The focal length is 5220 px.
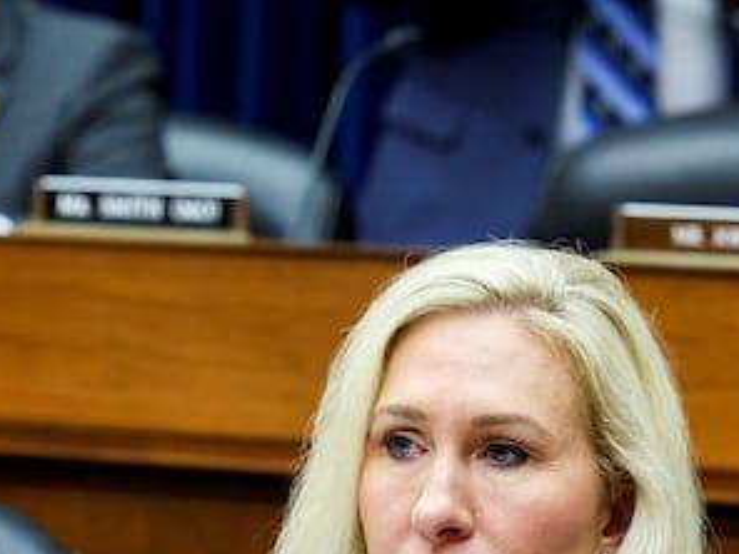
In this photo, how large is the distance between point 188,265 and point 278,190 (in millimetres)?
1545

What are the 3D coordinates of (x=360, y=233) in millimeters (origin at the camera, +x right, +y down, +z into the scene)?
(-13, -63, 7564)

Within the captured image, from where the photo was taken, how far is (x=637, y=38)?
7206 millimetres

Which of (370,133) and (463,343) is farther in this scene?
(370,133)

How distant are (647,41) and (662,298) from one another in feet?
6.19

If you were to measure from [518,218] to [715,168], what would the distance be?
2.93ft

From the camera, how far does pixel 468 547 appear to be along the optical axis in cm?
366

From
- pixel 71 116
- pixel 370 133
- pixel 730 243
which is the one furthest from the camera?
pixel 370 133

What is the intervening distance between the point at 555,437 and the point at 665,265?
1.68m

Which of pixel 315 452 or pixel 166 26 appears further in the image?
pixel 166 26

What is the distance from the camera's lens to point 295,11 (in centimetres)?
971

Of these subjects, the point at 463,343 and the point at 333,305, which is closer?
the point at 463,343

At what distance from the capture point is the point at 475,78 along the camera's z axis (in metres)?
7.32

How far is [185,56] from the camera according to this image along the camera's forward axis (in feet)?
31.9

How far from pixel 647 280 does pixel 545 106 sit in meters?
1.90

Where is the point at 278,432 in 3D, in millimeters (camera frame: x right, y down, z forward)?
(-95, 163, 5458)

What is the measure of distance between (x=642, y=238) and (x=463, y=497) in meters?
1.83

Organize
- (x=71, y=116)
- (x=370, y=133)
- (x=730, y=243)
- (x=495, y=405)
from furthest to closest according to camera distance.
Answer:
(x=370, y=133) > (x=71, y=116) > (x=730, y=243) > (x=495, y=405)

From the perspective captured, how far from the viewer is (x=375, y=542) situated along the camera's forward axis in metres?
3.71

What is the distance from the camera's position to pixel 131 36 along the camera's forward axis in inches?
283

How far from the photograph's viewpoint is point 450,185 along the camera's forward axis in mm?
7319

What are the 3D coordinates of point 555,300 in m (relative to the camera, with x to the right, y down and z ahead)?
(0.13, 0.02, 3.77)

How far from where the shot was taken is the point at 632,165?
6.32 m
